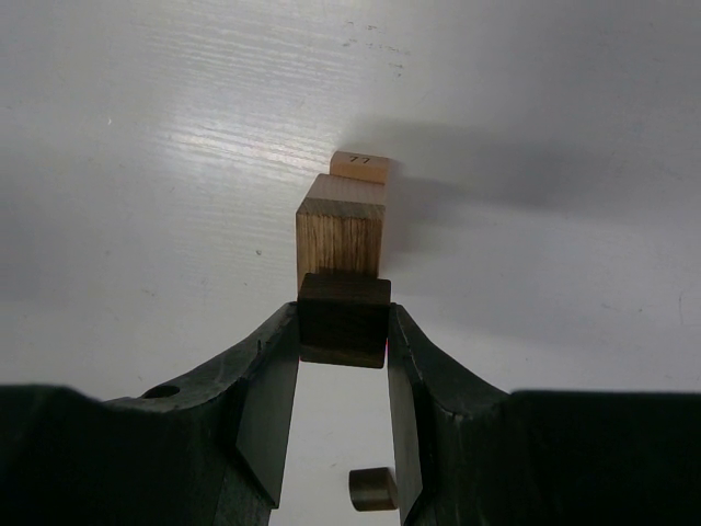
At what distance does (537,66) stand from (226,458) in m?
0.170

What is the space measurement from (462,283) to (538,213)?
0.050 metres

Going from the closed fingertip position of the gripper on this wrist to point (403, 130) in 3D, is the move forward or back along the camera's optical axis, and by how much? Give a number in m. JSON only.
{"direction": "forward", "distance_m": 0.035}

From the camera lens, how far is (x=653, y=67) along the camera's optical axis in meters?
0.161

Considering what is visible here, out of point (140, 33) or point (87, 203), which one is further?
point (87, 203)

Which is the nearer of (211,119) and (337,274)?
(337,274)

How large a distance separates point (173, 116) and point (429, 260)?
0.449 ft

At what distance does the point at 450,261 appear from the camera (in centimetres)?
21.4

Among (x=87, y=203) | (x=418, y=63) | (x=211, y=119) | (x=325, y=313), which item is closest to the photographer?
(x=325, y=313)

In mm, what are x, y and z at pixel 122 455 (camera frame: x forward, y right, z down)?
(46, -26, 21)

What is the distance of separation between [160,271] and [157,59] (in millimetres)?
110

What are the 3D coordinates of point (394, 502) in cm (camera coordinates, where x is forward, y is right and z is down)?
(30.2, 2.5, 17.1)

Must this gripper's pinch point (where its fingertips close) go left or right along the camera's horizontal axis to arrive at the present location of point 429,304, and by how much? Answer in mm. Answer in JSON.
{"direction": "right", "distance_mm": 43}

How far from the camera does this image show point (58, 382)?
0.298 metres

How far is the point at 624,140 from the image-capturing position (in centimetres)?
17.5

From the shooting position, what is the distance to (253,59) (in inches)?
6.93

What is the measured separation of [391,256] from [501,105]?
0.085 metres

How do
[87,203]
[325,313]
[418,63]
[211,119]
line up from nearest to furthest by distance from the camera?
[325,313], [418,63], [211,119], [87,203]

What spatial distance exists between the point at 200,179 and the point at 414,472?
0.176 m

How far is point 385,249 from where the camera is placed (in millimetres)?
215

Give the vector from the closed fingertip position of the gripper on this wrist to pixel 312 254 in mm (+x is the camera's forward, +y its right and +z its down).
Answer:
(1, -11, -21)

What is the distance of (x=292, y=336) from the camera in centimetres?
13.1

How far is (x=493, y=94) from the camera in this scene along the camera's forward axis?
0.566 ft

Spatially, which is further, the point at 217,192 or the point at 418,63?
the point at 217,192

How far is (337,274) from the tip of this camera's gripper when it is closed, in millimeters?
14

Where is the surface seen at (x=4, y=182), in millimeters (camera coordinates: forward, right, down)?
(220, -183, -40)

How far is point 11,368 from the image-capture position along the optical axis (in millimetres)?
297
